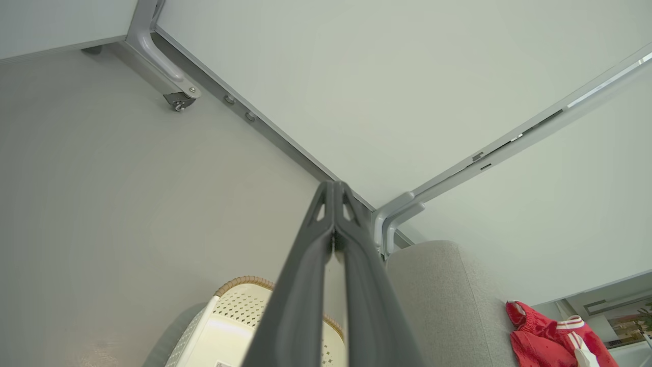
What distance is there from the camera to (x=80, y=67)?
0.55 meters

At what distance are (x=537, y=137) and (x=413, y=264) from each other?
0.53m

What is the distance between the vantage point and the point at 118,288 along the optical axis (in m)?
0.41

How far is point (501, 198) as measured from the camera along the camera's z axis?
2.857 feet

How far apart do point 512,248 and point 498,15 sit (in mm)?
890

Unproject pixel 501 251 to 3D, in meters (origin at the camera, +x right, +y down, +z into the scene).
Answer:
(0.737, 0.317, 1.030)

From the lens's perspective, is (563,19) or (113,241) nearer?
(113,241)

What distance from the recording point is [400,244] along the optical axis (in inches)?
39.60

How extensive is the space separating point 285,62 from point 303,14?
13.1 centimetres

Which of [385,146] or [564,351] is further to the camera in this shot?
[385,146]

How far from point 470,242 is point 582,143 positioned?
1.672ft

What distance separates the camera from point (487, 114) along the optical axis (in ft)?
2.33

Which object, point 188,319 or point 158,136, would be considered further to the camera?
point 158,136

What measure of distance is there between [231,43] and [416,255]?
31.22 inches

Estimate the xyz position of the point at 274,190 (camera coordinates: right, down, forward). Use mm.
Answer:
(-158, 46, 774)

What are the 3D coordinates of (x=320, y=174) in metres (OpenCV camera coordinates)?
(-0.023, -0.008, 0.975)

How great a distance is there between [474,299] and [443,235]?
19.31 inches

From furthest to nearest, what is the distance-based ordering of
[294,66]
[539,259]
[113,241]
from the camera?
[539,259] > [294,66] > [113,241]

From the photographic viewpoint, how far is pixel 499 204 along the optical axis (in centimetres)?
89.1

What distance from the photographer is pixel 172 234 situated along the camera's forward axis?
20.07 inches

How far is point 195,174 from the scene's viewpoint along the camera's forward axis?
0.62m

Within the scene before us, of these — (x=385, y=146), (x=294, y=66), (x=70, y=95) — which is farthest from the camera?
(x=385, y=146)

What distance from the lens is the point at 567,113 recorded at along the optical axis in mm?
676
